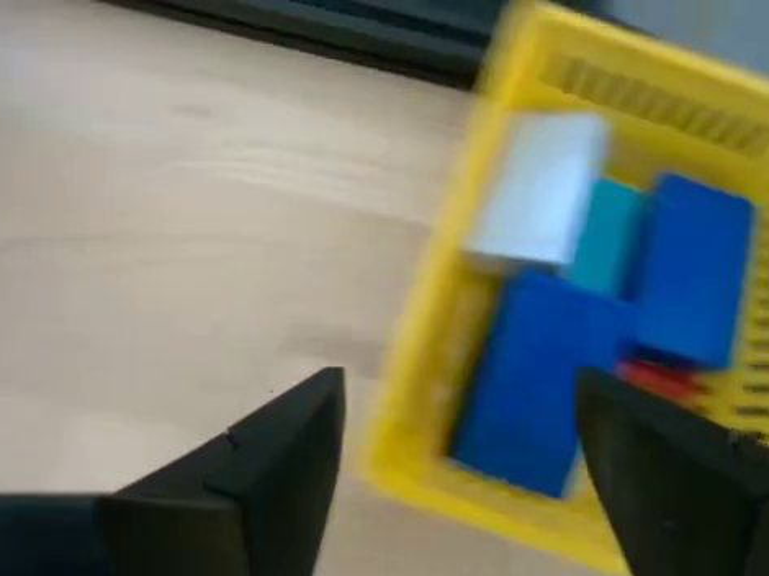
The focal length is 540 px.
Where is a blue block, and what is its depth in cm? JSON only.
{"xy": [562, 329], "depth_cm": 15.3}
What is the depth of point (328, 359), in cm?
19.3
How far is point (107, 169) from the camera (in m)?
0.20
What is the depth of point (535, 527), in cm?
13.9
